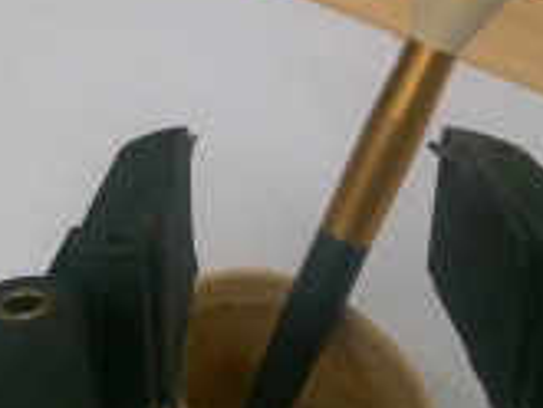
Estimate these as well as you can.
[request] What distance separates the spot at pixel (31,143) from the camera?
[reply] 0.315 m or so.
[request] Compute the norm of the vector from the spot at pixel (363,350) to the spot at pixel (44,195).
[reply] I get 0.173 m.
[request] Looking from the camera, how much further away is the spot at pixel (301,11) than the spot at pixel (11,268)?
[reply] 0.078 m, approximately.
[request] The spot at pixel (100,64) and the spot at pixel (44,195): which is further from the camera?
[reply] Farther: the spot at pixel (100,64)
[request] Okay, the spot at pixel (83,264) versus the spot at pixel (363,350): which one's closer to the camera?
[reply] The spot at pixel (83,264) is nearer.
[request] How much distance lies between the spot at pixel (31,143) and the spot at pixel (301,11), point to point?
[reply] approx 0.146 m
